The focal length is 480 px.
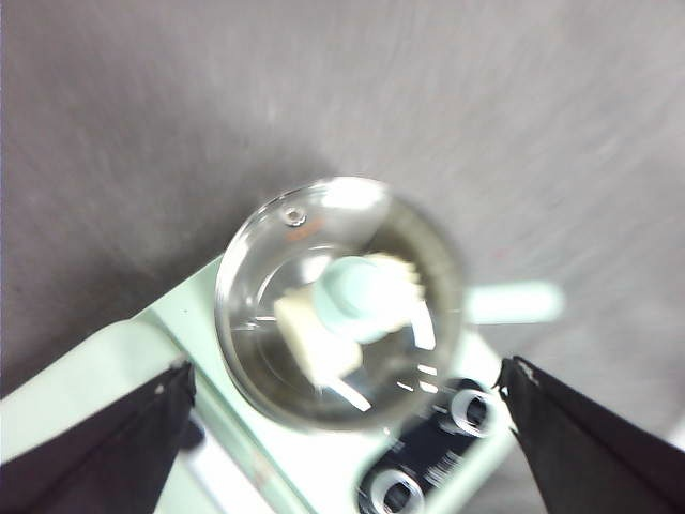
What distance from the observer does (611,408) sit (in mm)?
466

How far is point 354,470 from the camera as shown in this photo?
1.129 feet

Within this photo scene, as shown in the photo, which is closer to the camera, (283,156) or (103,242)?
(103,242)

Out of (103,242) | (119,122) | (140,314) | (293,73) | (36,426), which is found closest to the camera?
(36,426)

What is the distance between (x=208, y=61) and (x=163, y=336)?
278 mm

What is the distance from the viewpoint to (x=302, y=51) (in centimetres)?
48.7

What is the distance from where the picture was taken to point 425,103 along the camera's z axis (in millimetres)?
506

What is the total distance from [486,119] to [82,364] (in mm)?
434

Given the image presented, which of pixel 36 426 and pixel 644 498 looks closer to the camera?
pixel 644 498

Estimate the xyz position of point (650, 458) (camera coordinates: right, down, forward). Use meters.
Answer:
(0.047, 0.031, 0.076)

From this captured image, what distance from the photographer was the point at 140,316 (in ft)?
1.12

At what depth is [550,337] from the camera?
1.546ft

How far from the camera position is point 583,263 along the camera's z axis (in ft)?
1.64

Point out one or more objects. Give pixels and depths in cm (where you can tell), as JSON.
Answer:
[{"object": "smooth bun", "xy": [316, 337], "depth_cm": 28.9}, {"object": "ridged bun", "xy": [407, 273]}]

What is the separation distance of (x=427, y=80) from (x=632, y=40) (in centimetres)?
28.4

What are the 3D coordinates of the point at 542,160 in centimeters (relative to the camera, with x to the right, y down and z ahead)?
(20.5, -10.4, 52.2)

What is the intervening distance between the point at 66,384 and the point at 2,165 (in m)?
0.22

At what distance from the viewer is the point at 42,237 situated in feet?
1.29
